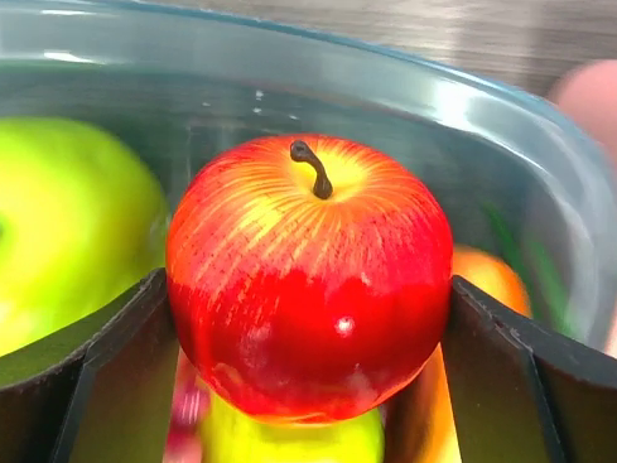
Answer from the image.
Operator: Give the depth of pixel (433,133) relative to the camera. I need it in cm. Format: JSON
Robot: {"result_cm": 20.8}
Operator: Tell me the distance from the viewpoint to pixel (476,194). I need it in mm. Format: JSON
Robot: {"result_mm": 214}
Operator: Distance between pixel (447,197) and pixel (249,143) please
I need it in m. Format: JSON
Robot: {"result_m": 0.112}
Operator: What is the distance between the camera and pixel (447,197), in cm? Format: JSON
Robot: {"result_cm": 21.7}
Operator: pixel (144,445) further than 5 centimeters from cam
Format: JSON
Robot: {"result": true}
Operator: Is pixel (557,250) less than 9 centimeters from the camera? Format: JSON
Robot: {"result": false}
